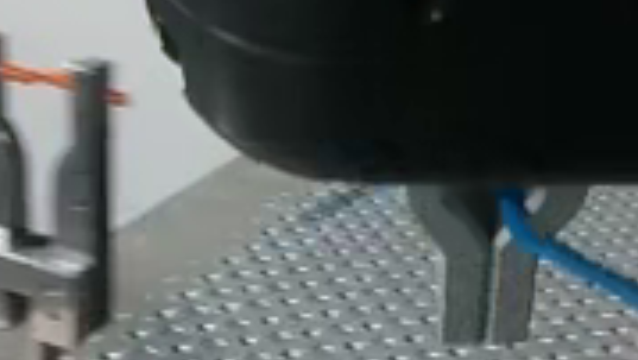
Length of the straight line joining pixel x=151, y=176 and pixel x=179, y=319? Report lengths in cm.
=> 101.7
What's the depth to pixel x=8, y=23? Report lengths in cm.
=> 147.1
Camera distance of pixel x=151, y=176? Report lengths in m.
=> 1.466
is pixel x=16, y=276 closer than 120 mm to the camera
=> no
